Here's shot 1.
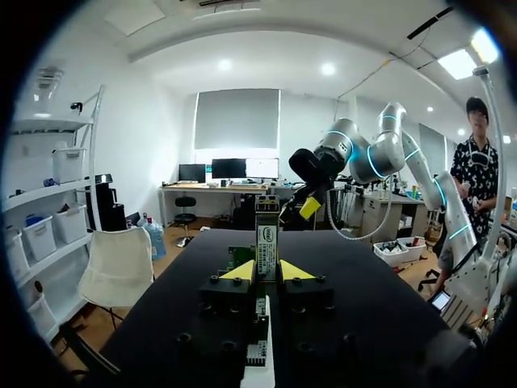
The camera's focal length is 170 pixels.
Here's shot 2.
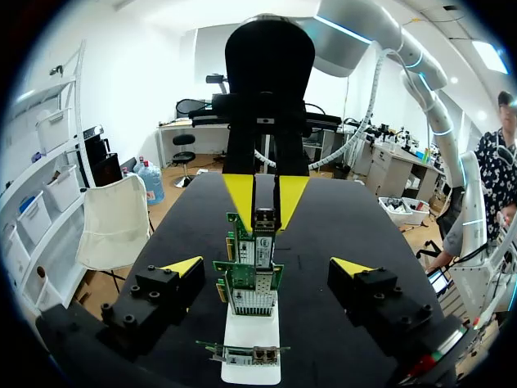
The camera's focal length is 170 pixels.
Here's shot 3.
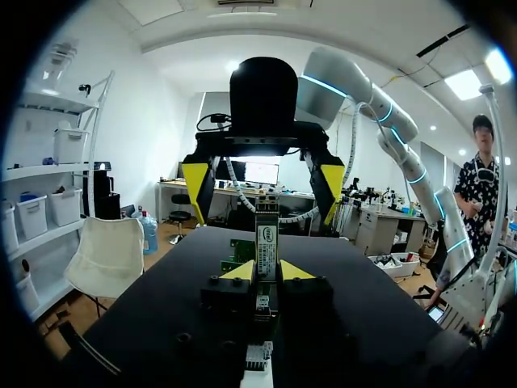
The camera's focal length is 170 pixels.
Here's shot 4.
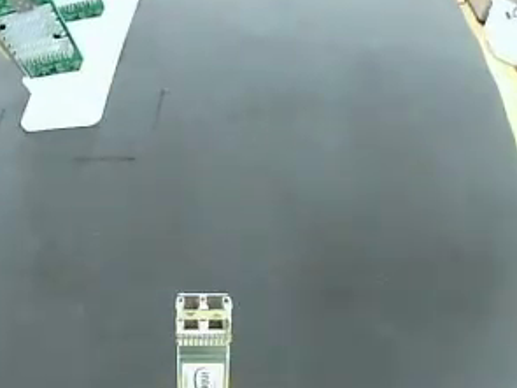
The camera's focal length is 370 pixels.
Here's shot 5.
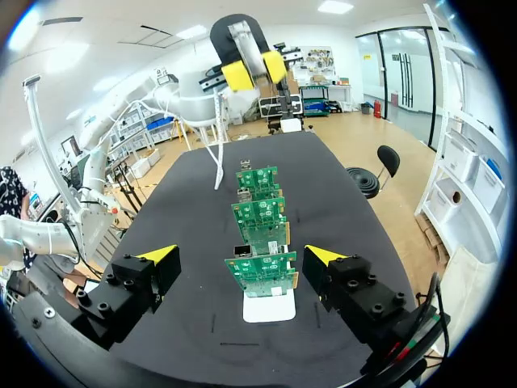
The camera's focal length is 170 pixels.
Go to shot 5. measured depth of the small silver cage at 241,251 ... 0.15m
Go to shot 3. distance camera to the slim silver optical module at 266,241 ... 0.11m
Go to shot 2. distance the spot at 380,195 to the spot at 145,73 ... 3.50m
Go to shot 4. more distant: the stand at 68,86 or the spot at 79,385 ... The stand at 68,86
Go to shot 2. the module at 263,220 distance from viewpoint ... 0.13m
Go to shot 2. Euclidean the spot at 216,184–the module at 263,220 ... 0.49m
